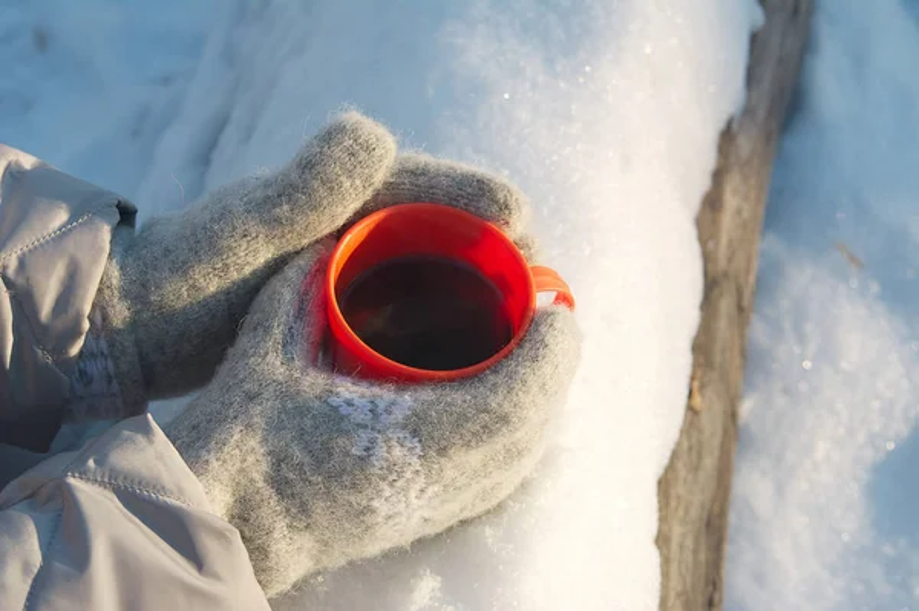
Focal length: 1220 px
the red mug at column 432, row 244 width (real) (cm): 7.1
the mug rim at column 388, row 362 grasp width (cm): 7.9
